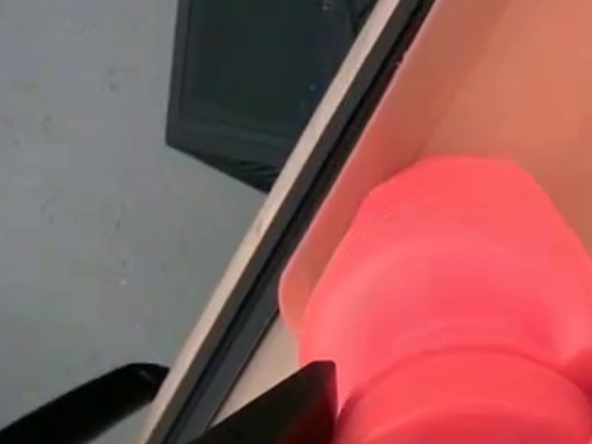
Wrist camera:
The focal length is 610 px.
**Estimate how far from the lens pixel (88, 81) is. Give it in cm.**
~128.6 cm

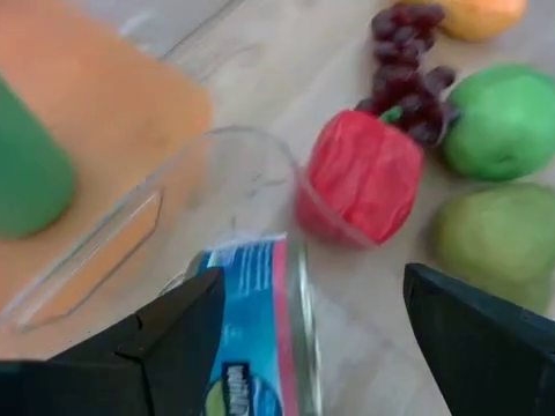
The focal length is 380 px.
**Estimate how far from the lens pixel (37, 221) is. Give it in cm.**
~22.4 cm

